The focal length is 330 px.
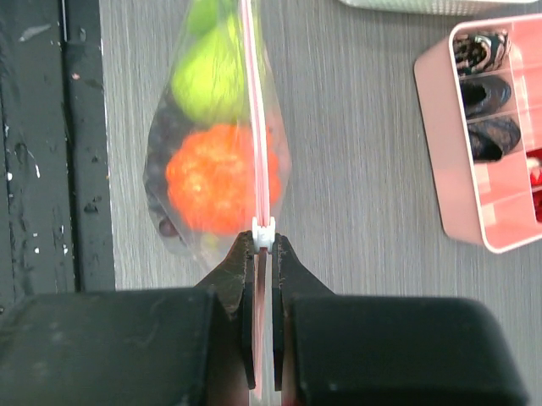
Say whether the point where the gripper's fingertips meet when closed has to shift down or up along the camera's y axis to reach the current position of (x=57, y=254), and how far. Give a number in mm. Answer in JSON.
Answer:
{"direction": "down", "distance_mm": 41}

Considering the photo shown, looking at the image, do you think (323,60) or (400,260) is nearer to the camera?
(323,60)

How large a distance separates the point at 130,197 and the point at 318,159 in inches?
9.79

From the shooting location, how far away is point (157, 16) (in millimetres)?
399

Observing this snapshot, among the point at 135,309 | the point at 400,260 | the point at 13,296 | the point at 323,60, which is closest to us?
the point at 135,309

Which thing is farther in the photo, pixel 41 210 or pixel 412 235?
pixel 412 235

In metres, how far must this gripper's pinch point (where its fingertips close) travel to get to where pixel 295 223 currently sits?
0.306

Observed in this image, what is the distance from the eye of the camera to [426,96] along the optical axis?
480 millimetres

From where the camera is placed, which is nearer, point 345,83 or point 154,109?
point 154,109

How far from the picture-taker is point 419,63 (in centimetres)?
48.0

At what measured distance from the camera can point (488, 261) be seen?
21.55 inches

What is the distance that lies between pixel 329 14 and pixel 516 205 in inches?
15.68

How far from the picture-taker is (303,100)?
1.483 feet

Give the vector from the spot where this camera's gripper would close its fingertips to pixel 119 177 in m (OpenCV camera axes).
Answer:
(-0.179, -0.048, 0.244)

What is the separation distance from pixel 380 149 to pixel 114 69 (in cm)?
36.8

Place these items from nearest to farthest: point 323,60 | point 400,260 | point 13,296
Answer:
point 13,296 → point 323,60 → point 400,260

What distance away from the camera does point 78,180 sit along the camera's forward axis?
0.395 m

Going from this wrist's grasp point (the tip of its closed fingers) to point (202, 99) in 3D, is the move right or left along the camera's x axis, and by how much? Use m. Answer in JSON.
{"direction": "left", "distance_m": 0.045}

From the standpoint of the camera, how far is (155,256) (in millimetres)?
406

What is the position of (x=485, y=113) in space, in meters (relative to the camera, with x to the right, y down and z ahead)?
(0.292, -0.122, 0.450)

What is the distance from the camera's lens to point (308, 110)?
0.455 metres

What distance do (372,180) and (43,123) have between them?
42.3 cm

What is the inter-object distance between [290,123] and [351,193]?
0.431 feet

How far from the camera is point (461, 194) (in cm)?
46.0

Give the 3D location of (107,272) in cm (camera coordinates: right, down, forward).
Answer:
(-20.1, 8.6, 40.3)

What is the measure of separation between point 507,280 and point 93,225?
648 mm

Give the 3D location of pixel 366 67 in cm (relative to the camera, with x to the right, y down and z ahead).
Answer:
(13.6, -19.6, 47.7)
